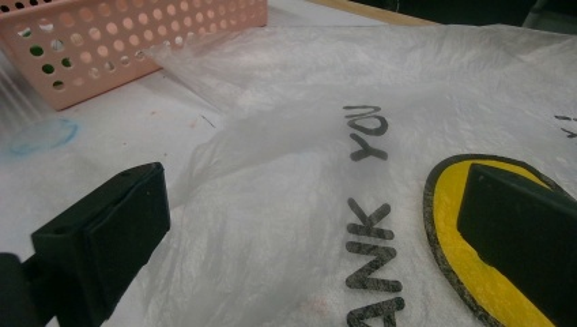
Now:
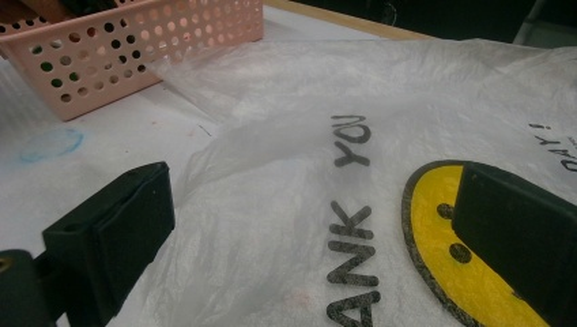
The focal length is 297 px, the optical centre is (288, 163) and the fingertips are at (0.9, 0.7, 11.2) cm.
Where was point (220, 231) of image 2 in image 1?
[228, 232]
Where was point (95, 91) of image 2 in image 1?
[90, 79]
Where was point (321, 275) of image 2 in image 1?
[339, 280]
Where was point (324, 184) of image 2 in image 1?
[340, 180]
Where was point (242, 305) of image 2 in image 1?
[255, 314]
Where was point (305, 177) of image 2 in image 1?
[320, 172]
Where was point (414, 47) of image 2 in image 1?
[430, 33]
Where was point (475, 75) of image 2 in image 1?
[495, 63]
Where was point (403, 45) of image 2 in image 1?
[419, 31]
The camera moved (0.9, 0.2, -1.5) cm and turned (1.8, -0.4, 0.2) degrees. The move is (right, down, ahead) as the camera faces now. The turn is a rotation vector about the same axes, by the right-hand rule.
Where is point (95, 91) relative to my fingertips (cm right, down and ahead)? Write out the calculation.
Match in image 1: (90, 79)
Lens distortion: small
Without the rotation = (90, 79) rotated by (-1.8, 0.4, -0.2) degrees = (94, 90)
Shift in x = 94 - 95 = -1 px, too small to triangulate
Depth ≈ 28.2 cm
Right of the camera = (x - centre x) · depth / focal length = (95 - 288) · 28.2 / 297 = -18.3 cm
Down from the camera = (y - centre y) · depth / focal length = (91 - 163) · 28.2 / 297 = -6.8 cm
Offset = (right, down, depth) - fingertips = (-18.3, -6.8, 28.2) - (0.9, 0.7, 11.2) = (-19.2, -7.5, 17.0) cm
Would the fingertips close on that exact spot? no
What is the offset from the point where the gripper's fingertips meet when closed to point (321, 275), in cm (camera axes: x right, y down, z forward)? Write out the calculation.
Match in image 1: (339, 280)
Lens distortion: small
Without the rotation = (339, 280) rotated by (-1.8, 0.4, -0.2) degrees = (342, 291)
Shift in x = 342 - 321 = 21 px
Pixels from centre = 342 - 288 = 54 px
Depth = (focal length · move right - pixels from centre · move ahead) / shift = (297 · 0.9 - 54 · (-1.5)) / 21 = (267.3 - (-81)) / 21 = 348.3 / 21 = 16.6 cm
Right of the camera = (x - centre x) · depth / focal length = (321 - 288) · 16.6 / 297 = 1.8 cm
Down from the camera = (y - centre y) · depth / focal length = (275 - 163) · 16.6 / 297 = 6.3 cm
Offset = (right, down, depth) - fingertips = (1.8, 6.3, 16.6) - (0.9, 0.7, 11.2) = (0.9, 5.6, 5.4) cm
Would the fingertips close on that exact spot? no
